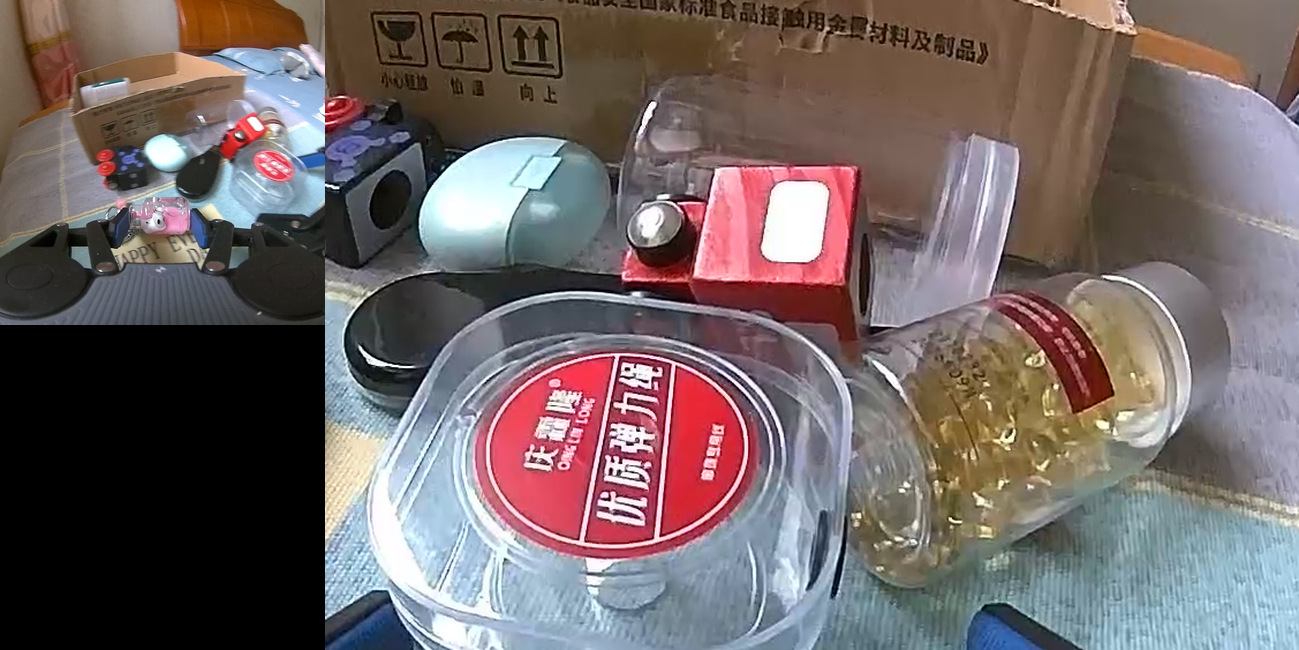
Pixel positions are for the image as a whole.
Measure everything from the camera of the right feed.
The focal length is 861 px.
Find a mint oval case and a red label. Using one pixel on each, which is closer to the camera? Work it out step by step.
Mint oval case: at (516, 205), depth ≈ 21.3 cm
Red label: at (613, 518), depth ≈ 12.2 cm
Depths: 12.2 < 21.3
Closer to the camera: red label
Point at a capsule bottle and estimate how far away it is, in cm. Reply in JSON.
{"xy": [1023, 425], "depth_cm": 14.1}
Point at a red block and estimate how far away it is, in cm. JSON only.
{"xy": [757, 252], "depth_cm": 15.0}
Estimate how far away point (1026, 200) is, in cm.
21.3
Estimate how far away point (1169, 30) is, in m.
1.037
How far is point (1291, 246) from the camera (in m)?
0.261
